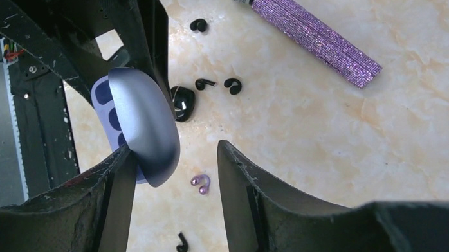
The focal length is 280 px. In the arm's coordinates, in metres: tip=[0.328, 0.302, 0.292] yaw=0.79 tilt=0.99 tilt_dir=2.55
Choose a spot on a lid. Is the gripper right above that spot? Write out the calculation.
Lid: at (147, 125)
Where the gripper would land: (178, 145)
Gap right in the image ≈ -0.006 m
Gap up in the image ≈ 0.010 m
Image right, in the arm's axes = (cos(yaw), sin(yaw)) = (cos(0.79), sin(0.79)) = (0.704, 0.710)
Image up, in the arm's axes = (-sin(yaw), cos(yaw)) = (-0.710, 0.704)
Move = gap right × image right + gap up × image up = -0.006 × (0.704, 0.710) + 0.010 × (-0.710, 0.704) = (-0.011, 0.003) m
Goal = tip + move = (0.328, 0.302) + (-0.011, 0.003) = (0.317, 0.305) m
Length of the move = √((-0.011)² + 0.003²) = 0.011 m
Lined up (within 0.02 m)? 0.011 < 0.02, so yes
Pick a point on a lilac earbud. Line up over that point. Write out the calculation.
Lilac earbud: at (202, 184)
Where the gripper would land: (178, 145)
Gap right in the image ≈ -0.047 m (measured in the arm's xy plane; from this camera angle, the point appears right of the landing spot)
Gap up in the image ≈ -0.069 m
Image right, in the arm's axes = (cos(yaw), sin(yaw)) = (cos(0.79), sin(0.79)) = (0.704, 0.710)
Image up, in the arm's axes = (-sin(yaw), cos(yaw)) = (-0.710, 0.704)
Move = gap right × image right + gap up × image up = -0.047 × (0.704, 0.710) + (-0.069) × (-0.710, 0.704) = (0.016, -0.082) m
Goal = tip + move = (0.328, 0.302) + (0.016, -0.082) = (0.344, 0.220) m
Length of the move = √(0.016² + (-0.082)²) = 0.084 m
Lined up before moving (within 0.02 m)? 0.084 ≥ 0.02, so no
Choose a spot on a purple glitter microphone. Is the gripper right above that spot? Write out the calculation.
Purple glitter microphone: at (305, 25)
Where the gripper would land: (178, 145)
Gap right in the image ≈ 0.100 m
Gap up in the image ≈ 0.147 m
Image right, in the arm's axes = (cos(yaw), sin(yaw)) = (cos(0.79), sin(0.79)) = (0.704, 0.710)
Image up, in the arm's axes = (-sin(yaw), cos(yaw)) = (-0.710, 0.704)
Move = gap right × image right + gap up × image up = 0.100 × (0.704, 0.710) + 0.147 × (-0.710, 0.704) = (-0.034, 0.174) m
Goal = tip + move = (0.328, 0.302) + (-0.034, 0.174) = (0.294, 0.476) m
Length of the move = √((-0.034)² + 0.174²) = 0.177 m
Lined up (within 0.02 m)? 0.177 ≥ 0.02, so no
